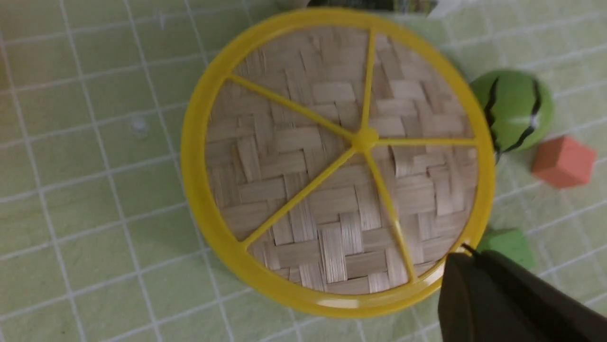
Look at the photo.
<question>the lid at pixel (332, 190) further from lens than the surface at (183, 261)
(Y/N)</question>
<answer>N</answer>
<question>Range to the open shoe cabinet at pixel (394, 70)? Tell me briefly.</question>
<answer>I can't spot any open shoe cabinet.</answer>
